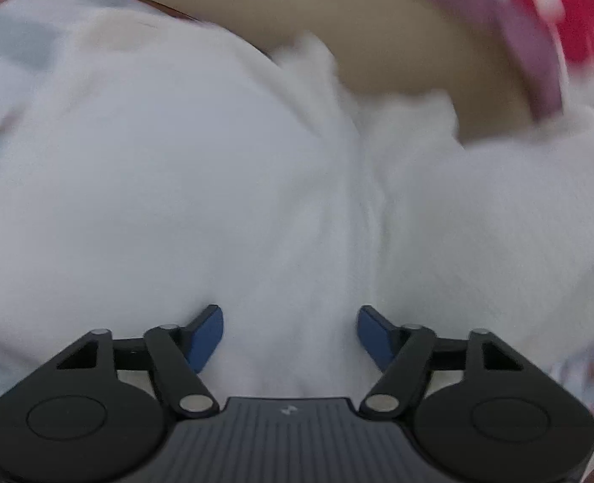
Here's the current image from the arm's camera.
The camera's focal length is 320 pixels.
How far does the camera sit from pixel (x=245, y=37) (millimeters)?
309 millimeters
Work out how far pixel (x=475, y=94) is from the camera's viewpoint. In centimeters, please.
29.3 centimeters
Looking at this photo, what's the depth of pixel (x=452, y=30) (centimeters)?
24.4 centimeters
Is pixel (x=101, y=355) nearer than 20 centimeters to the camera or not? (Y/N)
Y
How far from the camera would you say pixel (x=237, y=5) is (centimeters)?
27.7 centimeters
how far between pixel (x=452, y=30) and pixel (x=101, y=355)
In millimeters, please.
374 millimeters
